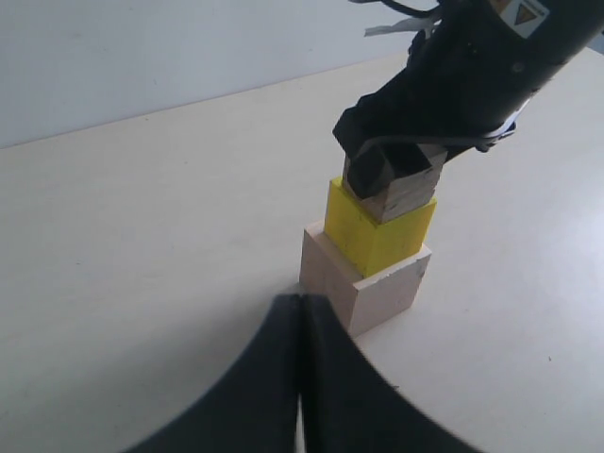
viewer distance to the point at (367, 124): 0.282 metres
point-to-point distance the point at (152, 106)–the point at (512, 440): 0.571 metres
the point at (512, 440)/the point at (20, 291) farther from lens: The point at (20, 291)
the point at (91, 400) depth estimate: 0.368 metres
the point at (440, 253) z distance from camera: 0.502 metres
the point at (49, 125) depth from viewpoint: 0.595 metres
